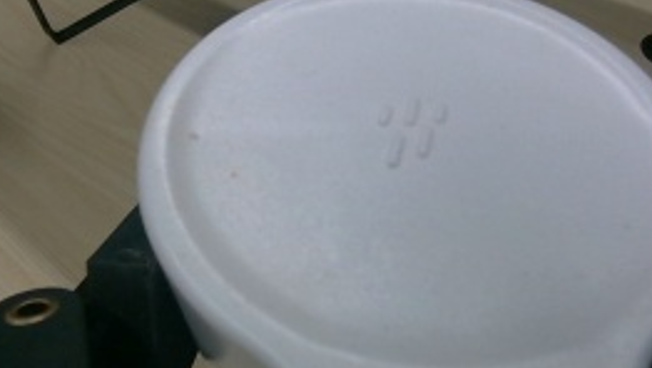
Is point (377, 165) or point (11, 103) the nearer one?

point (377, 165)

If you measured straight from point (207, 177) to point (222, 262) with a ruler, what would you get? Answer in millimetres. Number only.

13

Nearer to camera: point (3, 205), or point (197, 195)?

point (197, 195)

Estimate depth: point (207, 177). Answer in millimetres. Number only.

74

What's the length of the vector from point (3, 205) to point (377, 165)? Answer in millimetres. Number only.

292

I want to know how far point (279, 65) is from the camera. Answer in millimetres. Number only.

85

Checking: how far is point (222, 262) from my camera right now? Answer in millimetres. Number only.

67

